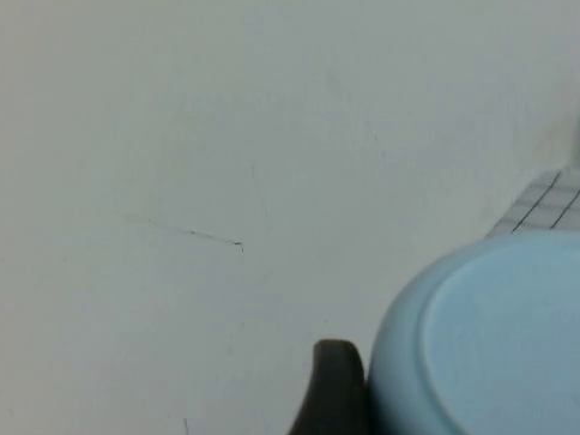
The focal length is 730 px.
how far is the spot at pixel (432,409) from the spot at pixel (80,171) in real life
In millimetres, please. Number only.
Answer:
422
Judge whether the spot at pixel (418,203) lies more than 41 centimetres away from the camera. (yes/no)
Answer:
yes
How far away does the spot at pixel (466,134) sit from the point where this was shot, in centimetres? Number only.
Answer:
87.6
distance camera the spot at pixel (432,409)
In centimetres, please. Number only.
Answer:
9.0
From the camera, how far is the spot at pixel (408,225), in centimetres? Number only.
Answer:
80.5
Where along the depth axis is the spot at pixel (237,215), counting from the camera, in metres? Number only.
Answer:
0.598
